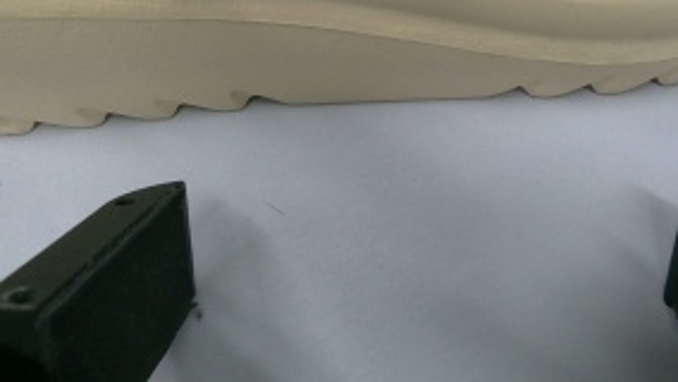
### please estimate depth for the spot at 519,170
A) 4.3 in
B) 2.5 in
A)

### Which has the larger depth value, the spot at 244,94 or the spot at 175,228?
A) the spot at 175,228
B) the spot at 244,94
B)

### Give the 3D distance separating the spot at 175,228 and the spot at 519,170.
A) 4.4 in
B) 2.7 in
C) 1.7 in
B)

### Along the viewing direction, how far away is the spot at 438,41?
A) 3.8 in
B) 7.9 in
A)

### Camera distance of the spot at 113,34?
A) 3.8 in
B) 2.5 in
A)

